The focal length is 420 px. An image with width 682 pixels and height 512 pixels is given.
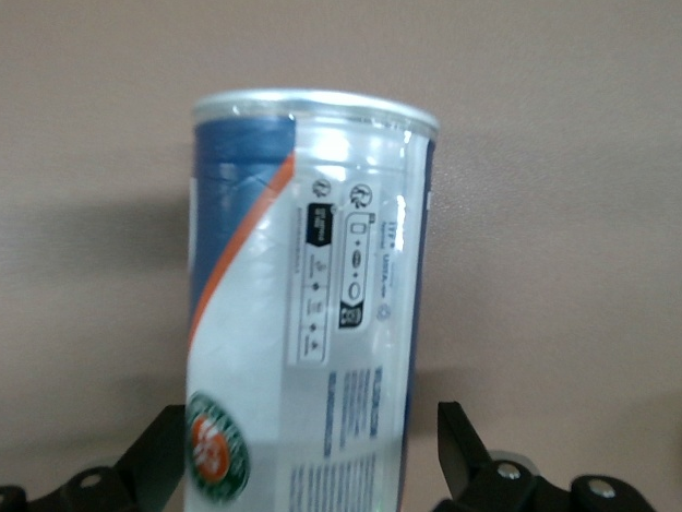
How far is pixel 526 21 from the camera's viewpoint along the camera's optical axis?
6.51 inches

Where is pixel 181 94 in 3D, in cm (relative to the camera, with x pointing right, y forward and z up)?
(-6.2, 16.3, 6.3)

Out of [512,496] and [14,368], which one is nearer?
[512,496]

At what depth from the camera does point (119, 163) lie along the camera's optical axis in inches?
6.50

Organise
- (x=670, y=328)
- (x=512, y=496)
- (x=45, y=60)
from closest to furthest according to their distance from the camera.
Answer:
(x=512, y=496) → (x=45, y=60) → (x=670, y=328)

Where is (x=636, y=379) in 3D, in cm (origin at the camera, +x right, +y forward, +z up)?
(13.1, 18.4, -5.5)

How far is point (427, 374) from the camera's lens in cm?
18.0

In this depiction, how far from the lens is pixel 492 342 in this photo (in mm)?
180

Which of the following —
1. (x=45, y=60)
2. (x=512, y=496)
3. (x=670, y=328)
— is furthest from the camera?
(x=670, y=328)

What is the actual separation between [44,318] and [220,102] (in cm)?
13.0

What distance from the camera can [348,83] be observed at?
16.5cm

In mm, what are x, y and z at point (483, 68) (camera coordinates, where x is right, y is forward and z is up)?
(57, 167, 75)

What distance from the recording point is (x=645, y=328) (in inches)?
7.16

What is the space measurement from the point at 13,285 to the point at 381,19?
18.0 centimetres

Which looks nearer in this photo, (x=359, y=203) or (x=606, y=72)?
(x=359, y=203)

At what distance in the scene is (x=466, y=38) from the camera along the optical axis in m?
0.165

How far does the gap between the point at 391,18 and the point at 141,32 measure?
96 millimetres

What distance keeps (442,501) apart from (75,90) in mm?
184

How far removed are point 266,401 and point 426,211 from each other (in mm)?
76

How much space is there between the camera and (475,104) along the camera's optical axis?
16.8cm

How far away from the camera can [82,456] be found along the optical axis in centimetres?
17.8

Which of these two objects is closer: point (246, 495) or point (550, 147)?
point (246, 495)

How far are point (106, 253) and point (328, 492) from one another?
12.5 cm
